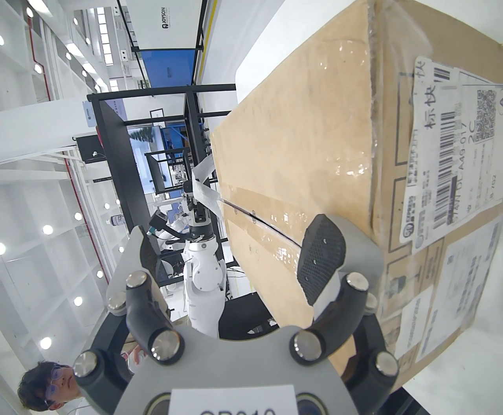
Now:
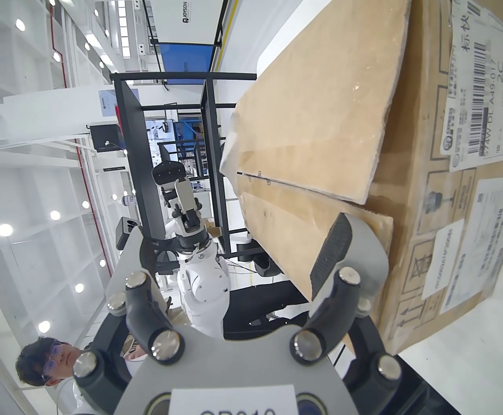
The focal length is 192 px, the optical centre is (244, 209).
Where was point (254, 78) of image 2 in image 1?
[234, 88]
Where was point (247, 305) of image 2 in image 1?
[245, 313]
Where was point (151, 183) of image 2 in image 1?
[137, 196]
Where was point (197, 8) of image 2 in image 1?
[175, 13]
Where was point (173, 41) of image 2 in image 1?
[154, 47]
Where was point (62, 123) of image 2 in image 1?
[47, 136]
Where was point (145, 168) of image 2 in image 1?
[131, 184]
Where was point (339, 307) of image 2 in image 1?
on the gripper
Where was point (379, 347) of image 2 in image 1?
on the gripper
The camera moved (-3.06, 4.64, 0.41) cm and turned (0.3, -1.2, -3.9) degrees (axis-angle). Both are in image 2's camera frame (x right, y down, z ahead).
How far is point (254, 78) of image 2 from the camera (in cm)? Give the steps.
Same point in image 1: (234, 88)
Lens distortion: too large to triangulate
Depth by eye ≈ 77.6 cm
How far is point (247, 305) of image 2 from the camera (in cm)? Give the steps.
Same point in image 1: (245, 313)
Lens distortion: small
With the camera's turn undone = (245, 313) rotated by (-0.3, 1.2, 3.9) degrees = (242, 314)
Parallax in y = 314 − 305 = 9 px, too small to triangulate
Depth by eye ≈ 87.3 cm
